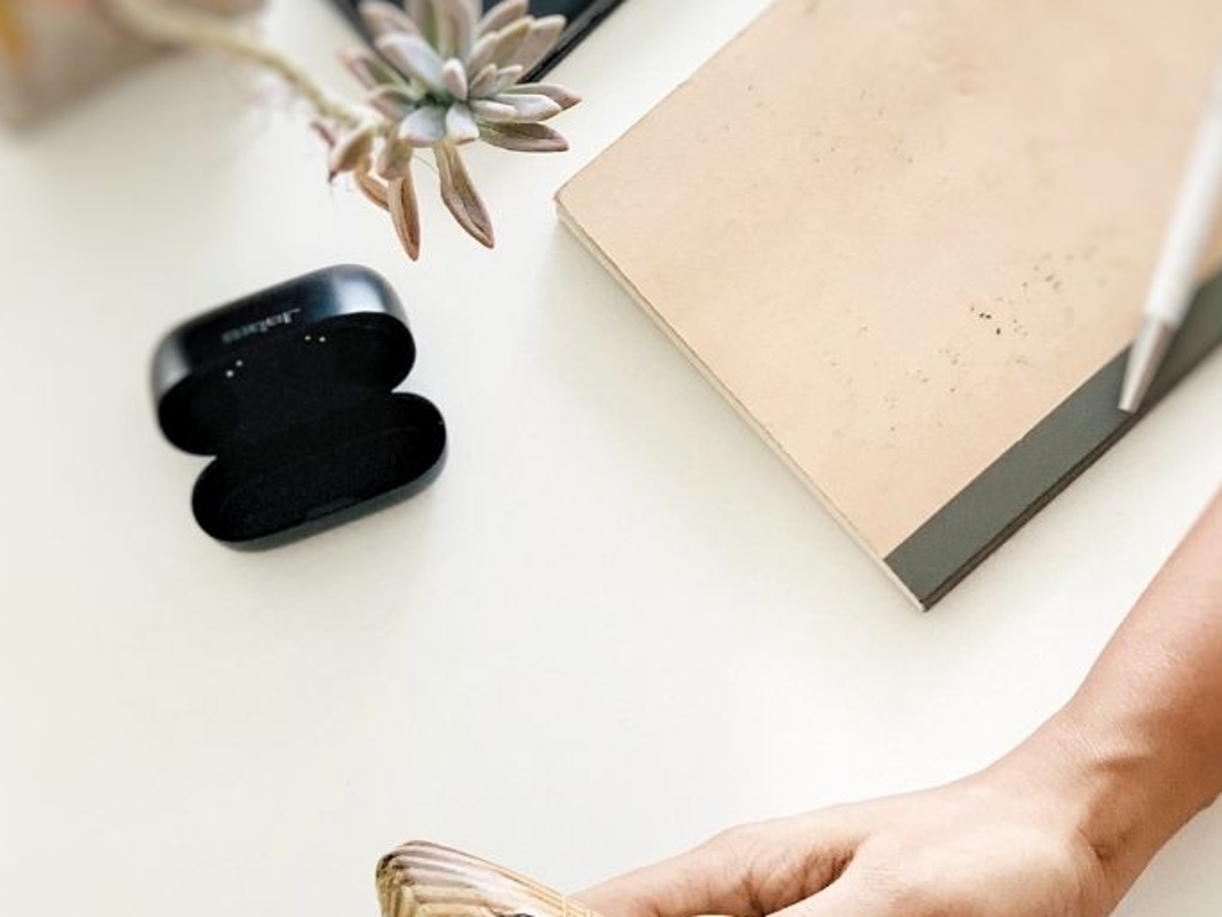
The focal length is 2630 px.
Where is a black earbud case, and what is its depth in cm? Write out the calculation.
Position in the image: (297, 405)
Opposite edges: (193, 487), (412, 341)
Apparent size = √((412 - 193)² + (487 - 341)²) = 263 px
Real size ≈ 6.4 cm
Depth = focal length · real size / apparent size = 2630 · 6.4 / 263 = 64.0 cm
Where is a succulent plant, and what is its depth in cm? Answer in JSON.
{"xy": [446, 93], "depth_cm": 57.4}
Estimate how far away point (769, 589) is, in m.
0.655
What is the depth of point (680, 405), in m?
0.655
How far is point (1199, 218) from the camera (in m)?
0.600
